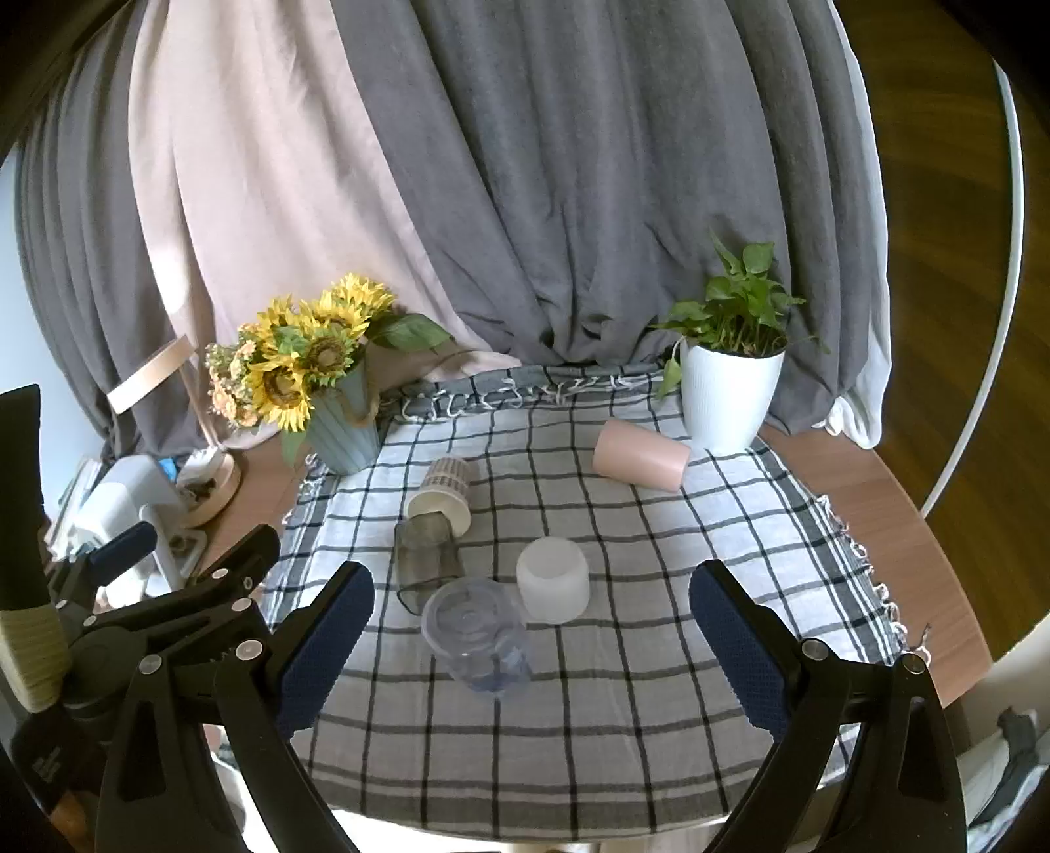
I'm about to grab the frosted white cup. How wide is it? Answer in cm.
6.3 cm
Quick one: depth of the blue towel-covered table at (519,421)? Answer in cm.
not in view
